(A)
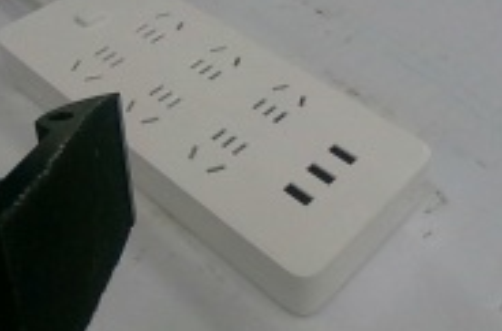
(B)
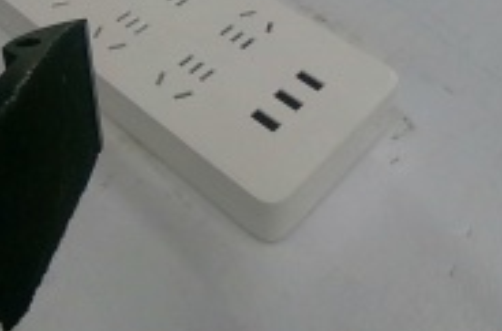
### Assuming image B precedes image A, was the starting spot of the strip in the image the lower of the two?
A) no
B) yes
A

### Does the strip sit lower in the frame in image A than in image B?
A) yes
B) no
A

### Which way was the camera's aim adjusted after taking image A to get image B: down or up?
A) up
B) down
B

